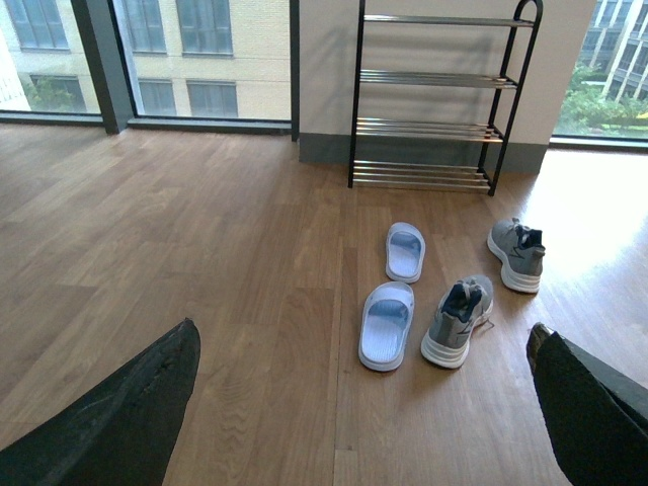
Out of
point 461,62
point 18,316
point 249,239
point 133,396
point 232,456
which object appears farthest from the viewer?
point 461,62

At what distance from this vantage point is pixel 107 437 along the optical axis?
0.216ft

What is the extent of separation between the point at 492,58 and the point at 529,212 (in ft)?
1.80

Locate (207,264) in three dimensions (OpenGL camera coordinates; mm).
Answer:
(-290, -40, -1010)

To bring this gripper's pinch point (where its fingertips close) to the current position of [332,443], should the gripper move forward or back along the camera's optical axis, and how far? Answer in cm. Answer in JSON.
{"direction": "forward", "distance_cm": 52.2}

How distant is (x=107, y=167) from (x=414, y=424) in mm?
1461

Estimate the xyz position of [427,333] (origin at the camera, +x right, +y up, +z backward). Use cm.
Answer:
(20.4, -16.6, -79.1)

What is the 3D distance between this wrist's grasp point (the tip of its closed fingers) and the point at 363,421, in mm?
617

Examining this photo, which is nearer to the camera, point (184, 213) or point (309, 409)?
point (309, 409)

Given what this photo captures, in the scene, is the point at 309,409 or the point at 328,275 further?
the point at 328,275

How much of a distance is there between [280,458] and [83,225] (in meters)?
0.94

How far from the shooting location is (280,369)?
0.74 metres

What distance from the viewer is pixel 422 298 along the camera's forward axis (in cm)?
91.3

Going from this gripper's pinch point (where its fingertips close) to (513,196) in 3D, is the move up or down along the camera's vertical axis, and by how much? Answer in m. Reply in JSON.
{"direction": "up", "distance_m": 0.198}

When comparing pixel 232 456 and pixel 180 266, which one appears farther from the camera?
pixel 180 266

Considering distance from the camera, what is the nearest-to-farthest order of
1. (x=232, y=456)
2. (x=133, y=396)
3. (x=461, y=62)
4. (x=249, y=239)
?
1. (x=133, y=396)
2. (x=232, y=456)
3. (x=249, y=239)
4. (x=461, y=62)

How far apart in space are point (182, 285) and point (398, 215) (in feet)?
2.17

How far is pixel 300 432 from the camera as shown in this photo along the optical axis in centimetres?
63.6

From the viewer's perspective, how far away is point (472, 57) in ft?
4.52

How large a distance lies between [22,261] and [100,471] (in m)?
1.20

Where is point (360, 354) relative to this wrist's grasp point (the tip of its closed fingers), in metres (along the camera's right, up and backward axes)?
(0.062, -0.181, -0.668)

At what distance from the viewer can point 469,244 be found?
110.8cm

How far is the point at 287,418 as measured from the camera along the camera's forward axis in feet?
2.16

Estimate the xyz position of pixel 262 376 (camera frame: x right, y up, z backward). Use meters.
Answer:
(-0.109, -0.228, -0.724)

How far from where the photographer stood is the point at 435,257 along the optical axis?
105.3 cm

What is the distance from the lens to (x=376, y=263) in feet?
3.35

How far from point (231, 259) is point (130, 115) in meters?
1.46
